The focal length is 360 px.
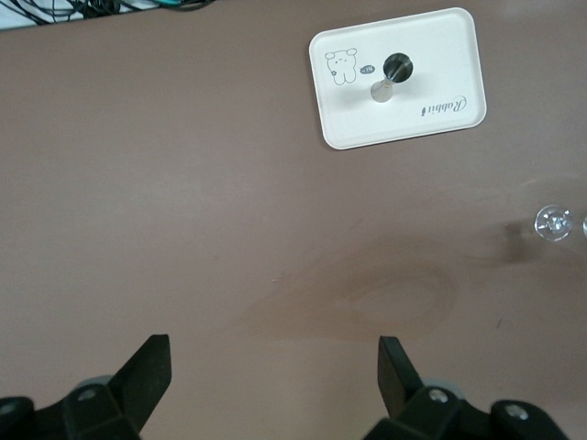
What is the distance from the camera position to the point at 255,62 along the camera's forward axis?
0.67m

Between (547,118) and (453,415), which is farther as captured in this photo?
(547,118)

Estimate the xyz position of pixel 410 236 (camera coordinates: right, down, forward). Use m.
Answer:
(0.219, 0.025, 0.683)

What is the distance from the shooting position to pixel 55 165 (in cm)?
68.7

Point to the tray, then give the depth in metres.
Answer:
(431, 47), 0.661 metres

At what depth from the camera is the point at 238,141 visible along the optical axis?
0.68 meters

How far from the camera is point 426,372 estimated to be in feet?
2.29

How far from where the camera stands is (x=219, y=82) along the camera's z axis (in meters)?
0.67

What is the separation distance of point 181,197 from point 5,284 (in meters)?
0.40

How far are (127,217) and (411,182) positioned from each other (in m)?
0.55

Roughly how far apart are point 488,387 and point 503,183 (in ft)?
1.32

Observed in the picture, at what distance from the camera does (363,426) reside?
706 mm

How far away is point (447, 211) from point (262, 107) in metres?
0.40

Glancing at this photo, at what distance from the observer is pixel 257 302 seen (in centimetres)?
69.6

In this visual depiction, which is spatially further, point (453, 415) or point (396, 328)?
point (396, 328)

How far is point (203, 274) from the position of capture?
2.278ft

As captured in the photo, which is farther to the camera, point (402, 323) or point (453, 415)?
point (402, 323)

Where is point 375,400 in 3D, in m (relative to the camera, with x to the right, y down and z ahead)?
(0.157, 0.351, 0.703)
